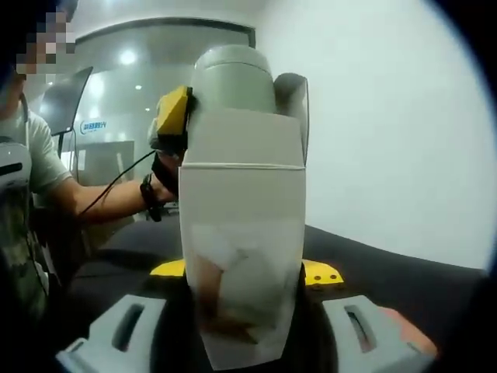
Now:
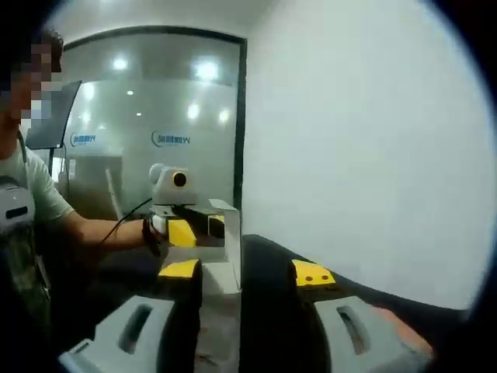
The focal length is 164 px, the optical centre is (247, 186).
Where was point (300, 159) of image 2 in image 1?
[315, 131]
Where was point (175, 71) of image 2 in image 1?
[183, 60]
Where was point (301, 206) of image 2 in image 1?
[319, 177]
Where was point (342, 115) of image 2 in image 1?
[353, 85]
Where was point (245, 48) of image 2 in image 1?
[254, 37]
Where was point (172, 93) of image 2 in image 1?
[181, 80]
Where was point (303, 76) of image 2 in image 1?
[311, 55]
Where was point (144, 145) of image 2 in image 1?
hidden
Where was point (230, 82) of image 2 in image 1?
hidden
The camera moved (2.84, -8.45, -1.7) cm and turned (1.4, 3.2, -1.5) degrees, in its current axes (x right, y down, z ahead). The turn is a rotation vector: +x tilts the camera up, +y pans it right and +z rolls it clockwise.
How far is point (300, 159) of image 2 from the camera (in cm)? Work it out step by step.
In image 1: (315, 131)
Lens distortion: too large to triangulate
Estimated depth ~ 58.2 cm
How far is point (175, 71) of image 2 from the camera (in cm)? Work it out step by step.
In image 1: (183, 60)
Lens distortion: too large to triangulate
Estimated depth ~ 85.4 cm
